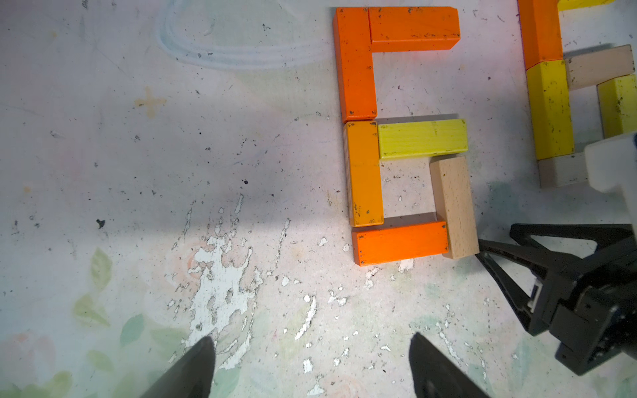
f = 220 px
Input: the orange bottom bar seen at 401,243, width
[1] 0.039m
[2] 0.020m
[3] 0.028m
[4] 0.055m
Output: 1
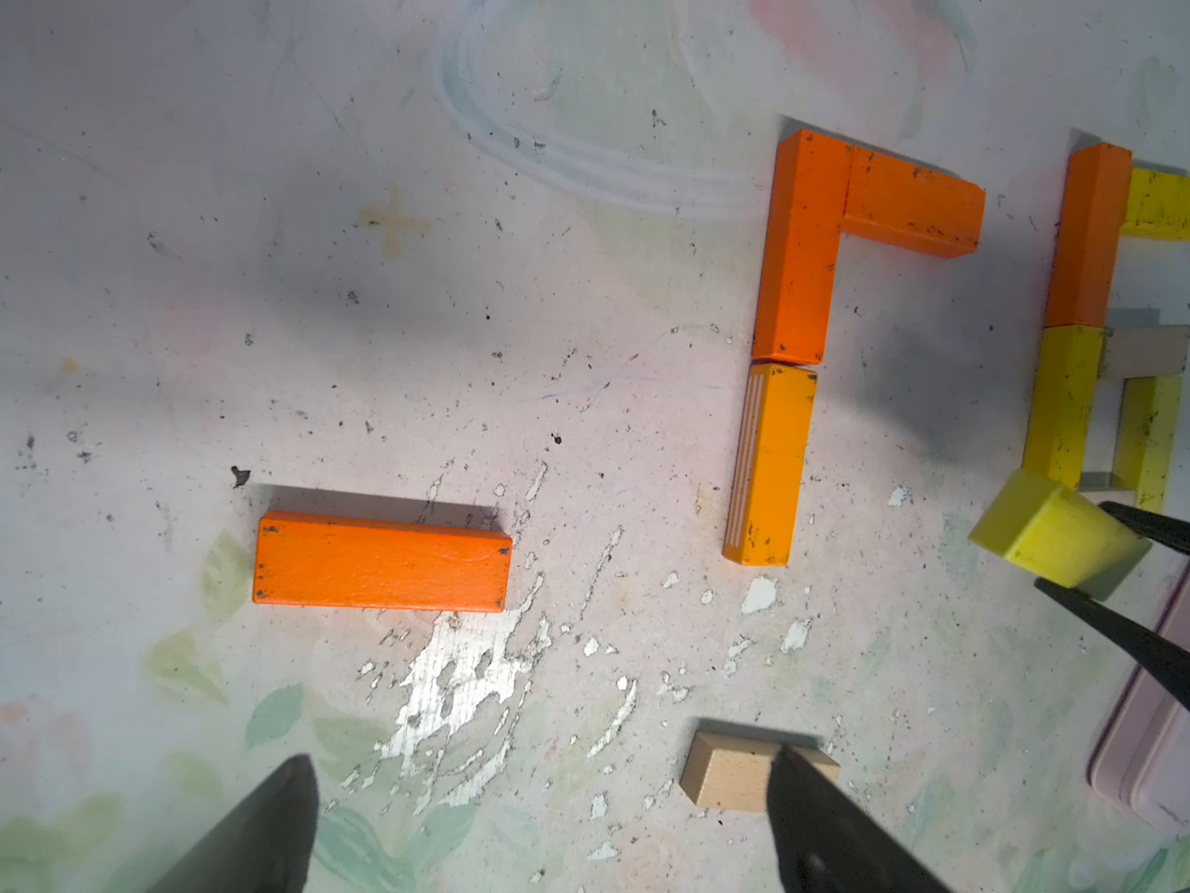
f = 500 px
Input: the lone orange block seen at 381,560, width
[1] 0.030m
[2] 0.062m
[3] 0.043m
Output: 1
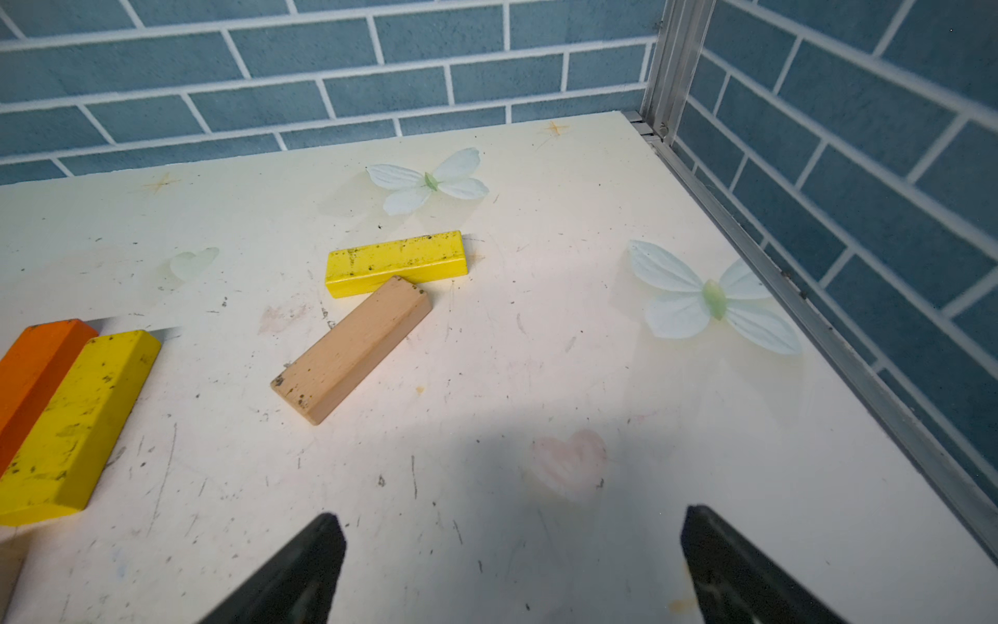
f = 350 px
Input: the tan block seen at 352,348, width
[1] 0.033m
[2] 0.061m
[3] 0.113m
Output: 1
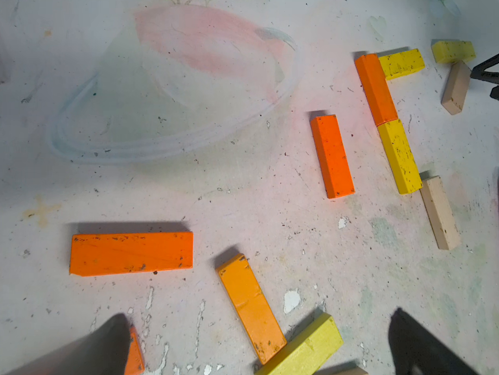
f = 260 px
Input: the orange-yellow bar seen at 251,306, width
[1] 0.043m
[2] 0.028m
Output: 2
